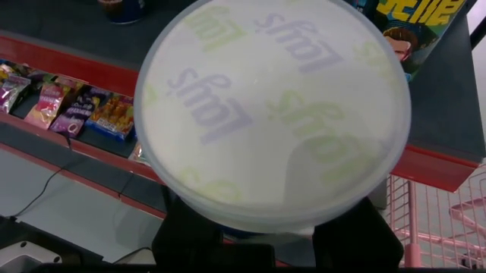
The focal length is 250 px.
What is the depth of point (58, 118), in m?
0.816
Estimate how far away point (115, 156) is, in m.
0.740
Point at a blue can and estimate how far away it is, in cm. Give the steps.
Position in the image: (124, 10)
Opposite edges: (105, 12), (143, 12)
Size in pixels = 143 - 105 = 38 px
Actual size ≈ 5.7 cm
Depth = focal length · actual size / size in pixels = 250 · 5.7 / 38 = 37.5 cm
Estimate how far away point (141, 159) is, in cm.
72.2
